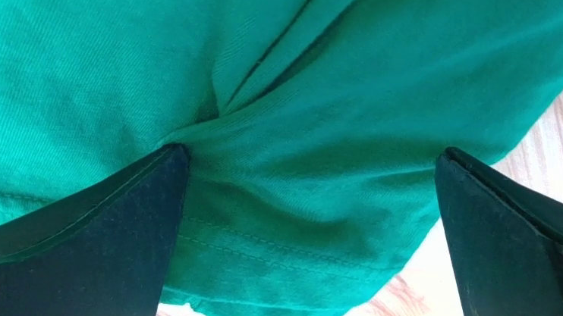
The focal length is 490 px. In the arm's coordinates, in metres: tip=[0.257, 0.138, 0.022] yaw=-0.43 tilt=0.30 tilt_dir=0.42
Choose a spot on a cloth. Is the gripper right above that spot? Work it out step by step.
Cloth: at (314, 1)
Going straight down, the gripper lands at: (306, 149)
Gap right in the picture ≈ 0.005 m
Gap up in the picture ≈ 0.047 m
Picture right, in the arm's axes = (cos(yaw), sin(yaw)) = (cos(-0.43), sin(-0.43)) = (0.909, -0.417)
Picture up, in the arm's axes = (-sin(yaw), cos(yaw)) = (0.417, 0.909)
Move = gap right × picture right + gap up × picture up = 0.005 × (0.909, -0.417) + 0.047 × (0.417, 0.909) = (0.024, 0.041) m
Goal = tip + move = (0.257, 0.138) + (0.024, 0.041) = (0.281, 0.179) m
Distance to move = √(0.024² + 0.041²) = 0.048 m
Lined up (within 0.02 m)? 0.048 ≥ 0.02, so no
